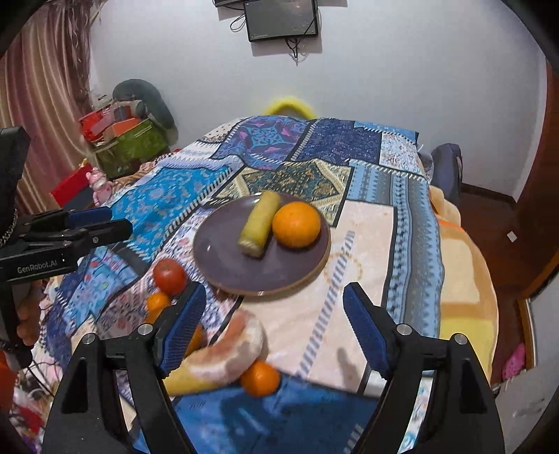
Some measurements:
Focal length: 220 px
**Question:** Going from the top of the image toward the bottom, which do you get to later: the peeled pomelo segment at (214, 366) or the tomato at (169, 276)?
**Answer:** the peeled pomelo segment

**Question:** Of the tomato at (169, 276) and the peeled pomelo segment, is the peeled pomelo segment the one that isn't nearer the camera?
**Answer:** no

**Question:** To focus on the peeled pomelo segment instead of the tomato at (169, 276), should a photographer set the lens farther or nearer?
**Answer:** nearer

